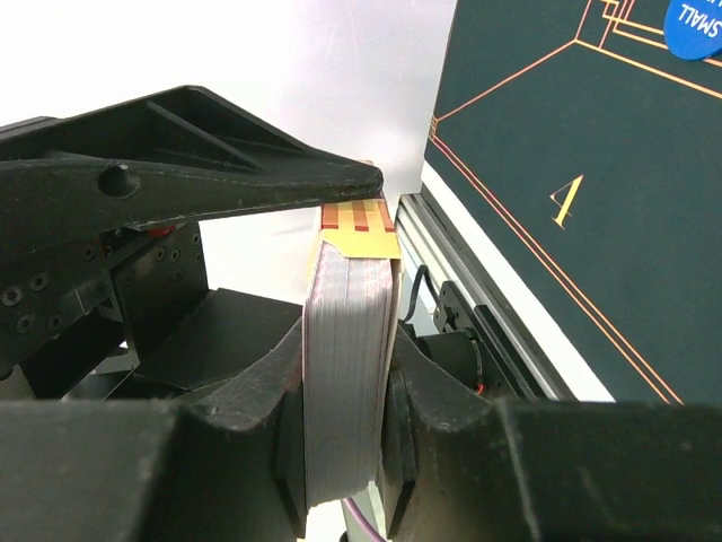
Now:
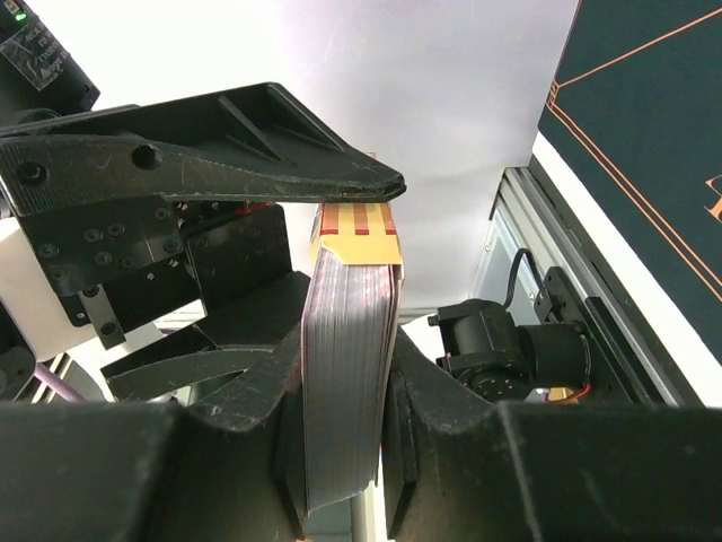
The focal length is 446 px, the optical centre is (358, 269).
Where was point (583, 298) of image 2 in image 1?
[473, 307]
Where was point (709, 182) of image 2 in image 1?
[552, 196]
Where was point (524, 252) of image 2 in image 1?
[423, 269]
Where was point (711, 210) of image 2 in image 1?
[556, 219]
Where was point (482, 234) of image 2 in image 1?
hidden
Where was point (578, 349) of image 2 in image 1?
[470, 353]
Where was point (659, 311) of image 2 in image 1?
[531, 312]
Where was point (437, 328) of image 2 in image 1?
hidden
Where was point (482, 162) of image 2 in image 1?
hidden
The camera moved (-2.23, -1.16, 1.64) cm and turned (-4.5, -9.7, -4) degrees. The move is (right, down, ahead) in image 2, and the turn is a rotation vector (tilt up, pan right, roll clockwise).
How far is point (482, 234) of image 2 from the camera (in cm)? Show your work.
Same point in image 1: hidden, so can't triangulate
Depth by eye ~ 70.9 cm
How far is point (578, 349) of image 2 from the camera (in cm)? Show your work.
Same point in image 1: (470, 353)
Lens distortion: small
With the camera's turn undone = (470, 353) rotated by (4.5, 9.7, 4) degrees = (547, 332)
Parallax in x = 547 - 578 = -31 px
Pixels from centre = 547 - 358 = 189 px
Depth = (focal length * move right - pixels from centre * move ahead) / parallax = (446 * (-2.23) - 189 * 1.64) / (-31) = (-994.58 - 309.96) / (-31) = -1304.54 / (-31) = 42.1 cm
